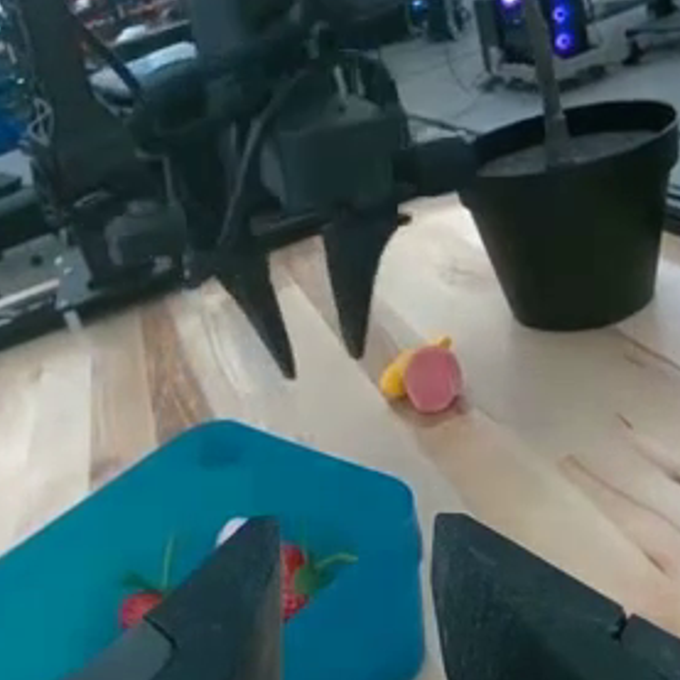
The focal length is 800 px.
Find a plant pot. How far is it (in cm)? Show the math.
Location: (570, 217)
Endpoints: (475, 216), (664, 216)
Span in pixels = 664 - 475 = 189 px
Physical span ≈ 10.0 cm
Depth = focal length × physical span / span in pixels = 800 × 10.0 / 189 = 42.3 cm
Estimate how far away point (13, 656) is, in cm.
30.0
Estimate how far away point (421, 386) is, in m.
0.420
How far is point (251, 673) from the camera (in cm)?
7.1
